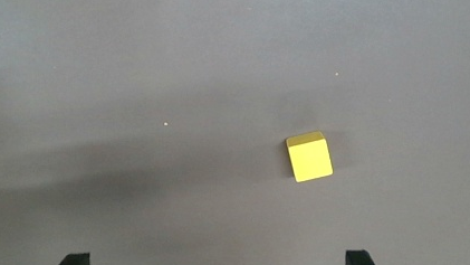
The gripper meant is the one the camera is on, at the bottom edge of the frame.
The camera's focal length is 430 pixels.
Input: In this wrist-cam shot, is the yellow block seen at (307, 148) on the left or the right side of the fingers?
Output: right
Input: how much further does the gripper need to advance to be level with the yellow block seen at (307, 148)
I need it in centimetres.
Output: roughly 39 centimetres
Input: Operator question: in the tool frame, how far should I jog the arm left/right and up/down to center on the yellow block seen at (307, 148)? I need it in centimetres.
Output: right 9 centimetres, then down 4 centimetres
